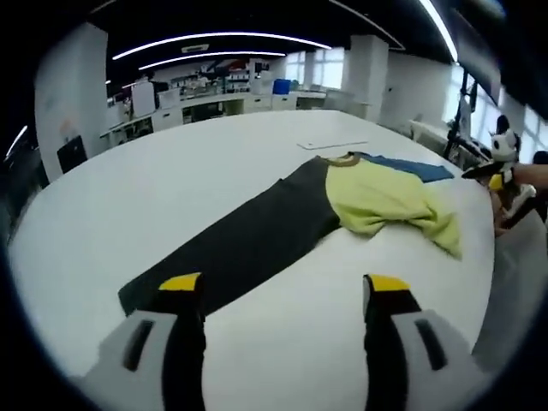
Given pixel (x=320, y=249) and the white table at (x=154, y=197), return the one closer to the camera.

pixel (x=320, y=249)

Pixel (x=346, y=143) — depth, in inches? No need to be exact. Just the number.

22

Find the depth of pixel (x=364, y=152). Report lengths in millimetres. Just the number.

484

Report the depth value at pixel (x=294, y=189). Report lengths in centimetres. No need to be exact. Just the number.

32

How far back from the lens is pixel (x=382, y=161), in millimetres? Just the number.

453

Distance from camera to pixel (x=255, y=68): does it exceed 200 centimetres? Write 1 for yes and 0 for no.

1

